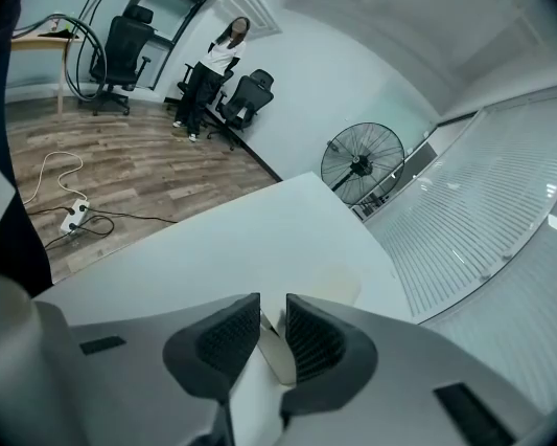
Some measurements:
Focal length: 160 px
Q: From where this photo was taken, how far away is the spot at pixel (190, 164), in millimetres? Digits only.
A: 1643
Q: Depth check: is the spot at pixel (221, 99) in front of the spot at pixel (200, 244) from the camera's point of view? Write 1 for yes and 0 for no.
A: 0
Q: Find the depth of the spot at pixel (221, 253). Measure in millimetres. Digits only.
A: 202
